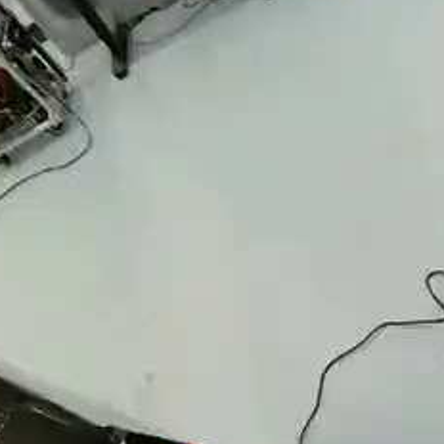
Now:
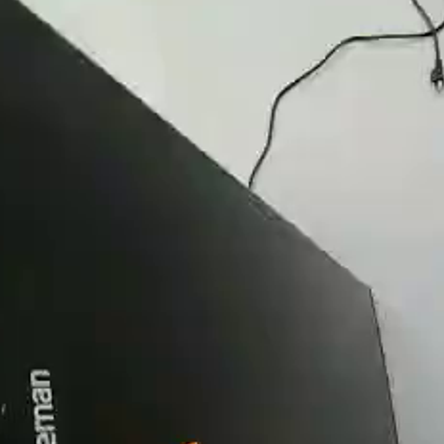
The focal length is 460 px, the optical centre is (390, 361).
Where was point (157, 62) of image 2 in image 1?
[230, 342]
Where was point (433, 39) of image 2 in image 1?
out of view
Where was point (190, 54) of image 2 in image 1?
[257, 336]
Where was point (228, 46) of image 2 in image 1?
[288, 331]
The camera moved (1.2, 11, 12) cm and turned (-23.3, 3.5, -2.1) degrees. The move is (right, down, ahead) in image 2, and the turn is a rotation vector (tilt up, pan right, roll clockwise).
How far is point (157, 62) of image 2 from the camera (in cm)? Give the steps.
Match in image 1: (230, 342)
Lens distortion: too large to triangulate
Estimated depth: about 110.6 cm
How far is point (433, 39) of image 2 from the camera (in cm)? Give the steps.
Match in image 1: out of view, so can't triangulate
Estimated depth: about 97.2 cm
